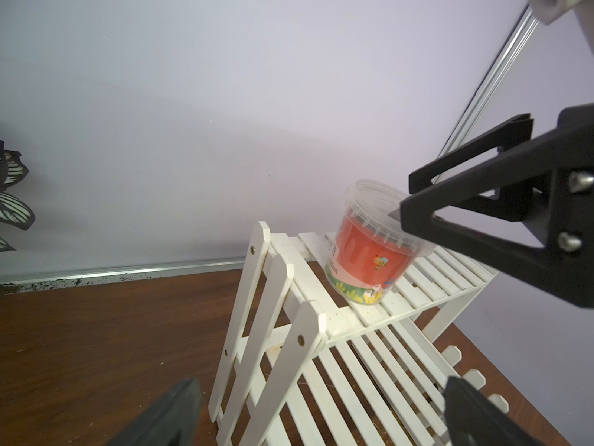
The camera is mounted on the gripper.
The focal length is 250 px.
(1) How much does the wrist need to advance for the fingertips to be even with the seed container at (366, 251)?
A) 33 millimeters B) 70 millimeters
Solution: B
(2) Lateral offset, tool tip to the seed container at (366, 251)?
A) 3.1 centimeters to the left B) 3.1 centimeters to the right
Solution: B
